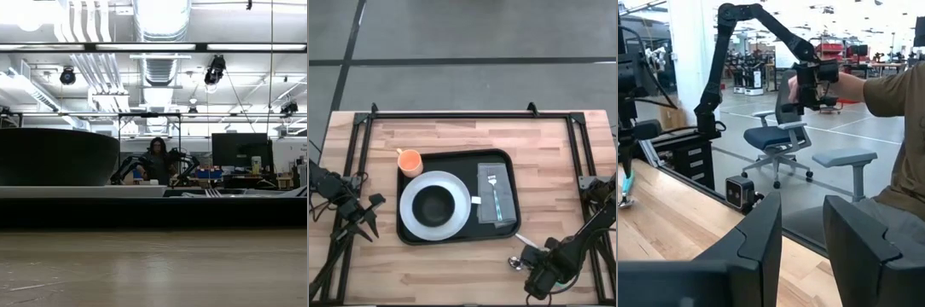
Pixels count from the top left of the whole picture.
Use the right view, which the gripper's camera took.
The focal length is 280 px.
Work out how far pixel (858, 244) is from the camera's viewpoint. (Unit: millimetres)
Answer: ~72 mm
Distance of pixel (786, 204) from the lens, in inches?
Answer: ~76.2 in
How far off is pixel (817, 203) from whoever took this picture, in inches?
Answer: ~76.5 in
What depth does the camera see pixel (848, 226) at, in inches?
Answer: ~3.0 in
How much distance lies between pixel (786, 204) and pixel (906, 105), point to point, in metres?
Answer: ~1.399 m
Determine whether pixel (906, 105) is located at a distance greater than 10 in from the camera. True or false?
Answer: True
